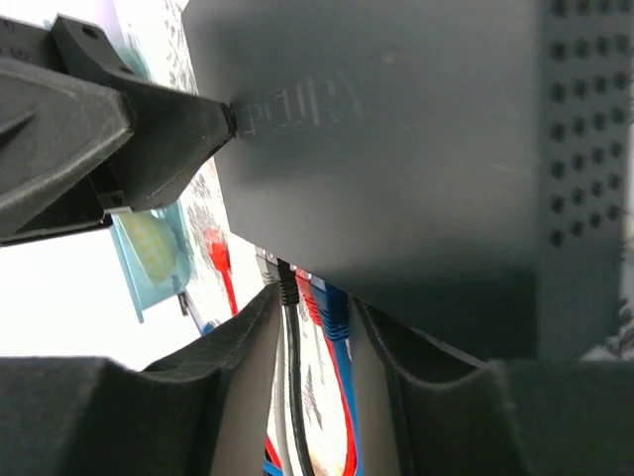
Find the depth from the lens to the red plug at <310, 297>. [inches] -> About 6 in.
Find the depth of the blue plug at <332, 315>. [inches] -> About 6 in.
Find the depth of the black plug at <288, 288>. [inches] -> About 7 in.
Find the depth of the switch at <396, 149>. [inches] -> About 3 in.
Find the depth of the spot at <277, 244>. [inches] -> About 6 in.
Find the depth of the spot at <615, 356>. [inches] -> About 3 in.
